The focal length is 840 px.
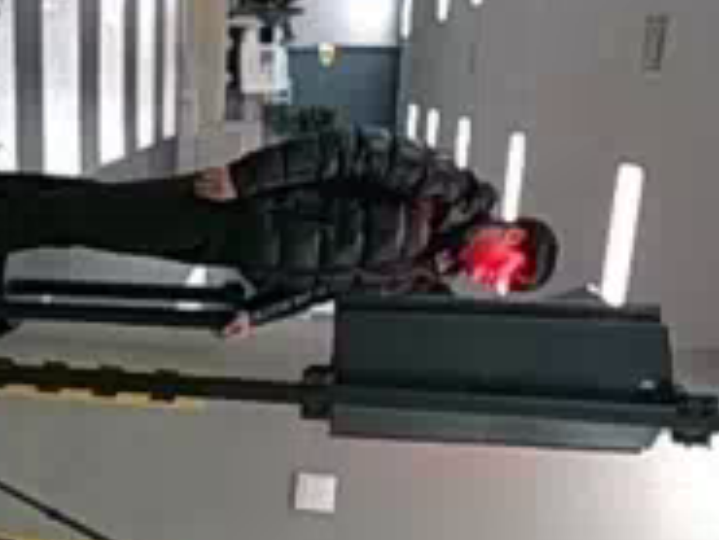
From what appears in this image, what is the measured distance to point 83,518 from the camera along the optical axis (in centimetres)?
271.6

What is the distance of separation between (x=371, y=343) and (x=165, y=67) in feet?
14.360

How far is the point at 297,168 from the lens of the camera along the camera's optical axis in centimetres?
235.8

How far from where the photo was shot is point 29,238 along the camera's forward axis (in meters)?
2.383

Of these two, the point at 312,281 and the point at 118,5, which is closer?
the point at 312,281

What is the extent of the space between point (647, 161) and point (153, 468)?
2.975 metres

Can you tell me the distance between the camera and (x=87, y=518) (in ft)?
8.912

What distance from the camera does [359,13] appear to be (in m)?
8.727

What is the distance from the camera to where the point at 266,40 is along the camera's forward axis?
26.976ft

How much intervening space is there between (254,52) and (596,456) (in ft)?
20.710

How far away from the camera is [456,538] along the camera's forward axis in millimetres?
2779

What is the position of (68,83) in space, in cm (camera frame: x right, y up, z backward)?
(-127.9, 82.9, -355.1)

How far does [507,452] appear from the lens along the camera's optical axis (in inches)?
107.38

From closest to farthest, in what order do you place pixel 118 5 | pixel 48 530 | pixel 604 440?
pixel 604 440, pixel 48 530, pixel 118 5

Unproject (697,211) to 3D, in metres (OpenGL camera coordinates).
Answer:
(1.395, 0.245, -3.954)

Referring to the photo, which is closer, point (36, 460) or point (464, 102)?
point (36, 460)

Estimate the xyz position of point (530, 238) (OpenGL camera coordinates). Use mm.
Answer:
(462, 86, -2530)

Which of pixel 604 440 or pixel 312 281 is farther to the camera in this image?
pixel 312 281

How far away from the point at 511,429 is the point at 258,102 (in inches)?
266.61

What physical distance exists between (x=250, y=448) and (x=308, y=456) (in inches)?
7.38

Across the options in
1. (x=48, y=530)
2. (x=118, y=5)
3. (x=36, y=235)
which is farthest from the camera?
(x=118, y=5)

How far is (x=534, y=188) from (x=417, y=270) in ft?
13.305

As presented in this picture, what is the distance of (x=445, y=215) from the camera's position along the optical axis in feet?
8.204
